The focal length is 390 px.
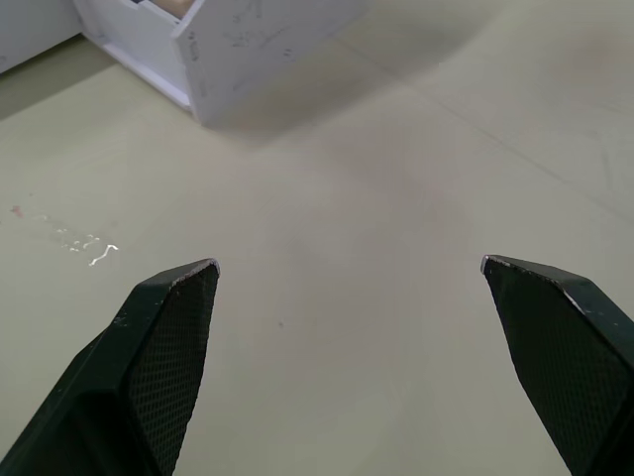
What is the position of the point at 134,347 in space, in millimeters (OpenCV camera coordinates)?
(-29, 18, 60)

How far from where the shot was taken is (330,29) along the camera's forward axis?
0.31 meters

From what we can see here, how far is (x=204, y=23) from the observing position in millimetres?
211

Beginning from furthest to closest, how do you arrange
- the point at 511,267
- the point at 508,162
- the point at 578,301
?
the point at 508,162 → the point at 511,267 → the point at 578,301

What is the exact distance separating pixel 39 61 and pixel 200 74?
14.4cm

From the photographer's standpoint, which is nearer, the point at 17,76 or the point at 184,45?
the point at 184,45

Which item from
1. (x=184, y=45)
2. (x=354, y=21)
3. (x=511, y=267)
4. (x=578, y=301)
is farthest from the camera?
(x=354, y=21)

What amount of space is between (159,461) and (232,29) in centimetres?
23.3

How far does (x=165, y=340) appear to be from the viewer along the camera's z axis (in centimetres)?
6.7

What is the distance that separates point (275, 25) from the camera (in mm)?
258

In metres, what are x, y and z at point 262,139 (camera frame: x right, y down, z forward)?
(-0.038, -0.062, 0.257)

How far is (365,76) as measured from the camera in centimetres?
29.5

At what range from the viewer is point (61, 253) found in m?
0.21

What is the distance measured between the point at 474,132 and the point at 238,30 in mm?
171

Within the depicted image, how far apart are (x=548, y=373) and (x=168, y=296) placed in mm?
73

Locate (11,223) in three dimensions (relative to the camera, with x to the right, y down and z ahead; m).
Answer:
(-0.172, -0.006, 0.213)

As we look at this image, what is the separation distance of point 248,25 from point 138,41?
0.237ft

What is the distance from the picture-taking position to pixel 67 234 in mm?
213

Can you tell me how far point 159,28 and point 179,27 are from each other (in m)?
0.02

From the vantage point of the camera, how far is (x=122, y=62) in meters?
0.27

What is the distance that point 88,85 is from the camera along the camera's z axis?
0.27 m

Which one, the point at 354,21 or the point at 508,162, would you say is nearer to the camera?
the point at 508,162

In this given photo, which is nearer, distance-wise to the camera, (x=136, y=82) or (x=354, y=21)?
(x=136, y=82)
